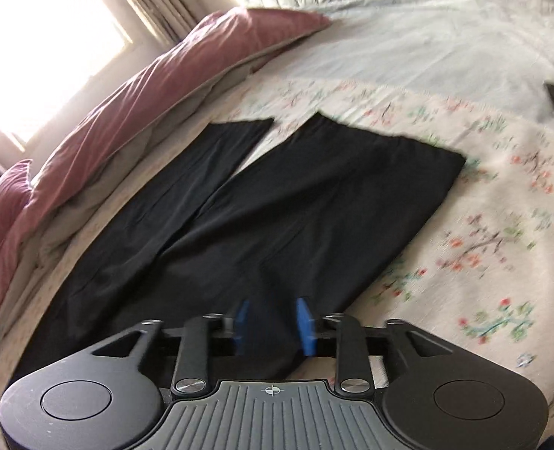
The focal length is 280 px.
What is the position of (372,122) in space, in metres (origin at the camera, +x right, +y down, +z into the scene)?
(0.118, -0.127, 0.317)

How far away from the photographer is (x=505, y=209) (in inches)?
6.69

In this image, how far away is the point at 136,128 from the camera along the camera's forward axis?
2.039 feet

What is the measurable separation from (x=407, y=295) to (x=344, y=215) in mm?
89

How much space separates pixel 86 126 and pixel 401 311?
827 mm

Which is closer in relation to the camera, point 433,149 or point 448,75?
point 433,149

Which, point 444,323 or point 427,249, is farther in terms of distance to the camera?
point 427,249

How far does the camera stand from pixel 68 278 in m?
0.440

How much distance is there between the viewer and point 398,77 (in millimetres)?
367

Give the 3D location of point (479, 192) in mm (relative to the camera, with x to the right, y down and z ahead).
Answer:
(172, -30, 193)

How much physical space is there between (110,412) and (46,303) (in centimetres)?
66.9

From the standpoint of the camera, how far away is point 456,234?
183 millimetres

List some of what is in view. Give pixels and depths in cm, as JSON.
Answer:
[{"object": "pants", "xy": [258, 216], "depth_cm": 28.0}, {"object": "sheet", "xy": [480, 239], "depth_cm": 17.0}]

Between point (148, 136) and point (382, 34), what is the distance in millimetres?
640

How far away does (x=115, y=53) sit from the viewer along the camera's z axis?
176.7 centimetres

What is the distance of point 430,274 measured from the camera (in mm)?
176

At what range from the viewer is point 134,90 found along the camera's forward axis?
0.624 metres

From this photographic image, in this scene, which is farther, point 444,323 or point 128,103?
point 128,103
